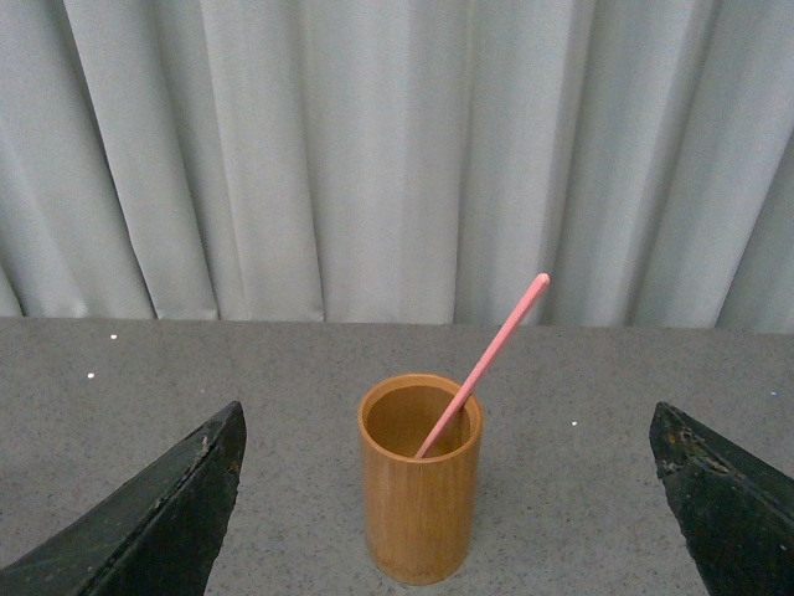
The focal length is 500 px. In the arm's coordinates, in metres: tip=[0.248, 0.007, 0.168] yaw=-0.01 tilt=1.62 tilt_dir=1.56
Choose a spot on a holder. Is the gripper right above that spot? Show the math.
Holder: at (419, 497)
Spot straight below the gripper: below the picture
Error right in the picture: about 0.000 m
Error up in the picture: about 0.135 m
Picture right, in the arm's axes = (cos(yaw), sin(yaw)) = (cos(-0.01), sin(-0.01)) = (1.000, -0.010)
Picture up, in the arm's axes = (-sin(yaw), cos(yaw)) = (0.010, 1.000)
Move = error right * picture right + error up * picture up = 0.000 * (1.000, -0.010) + 0.135 * (0.010, 1.000) = (0.001, 0.135) m
Goal = tip + move = (0.248, 0.007) + (0.001, 0.135) = (0.249, 0.142) m
Distance to move = sqrt(0.001^2 + 0.135^2) = 0.135 m
Lined up (within 0.02 m)? 0.135 >= 0.02, so no
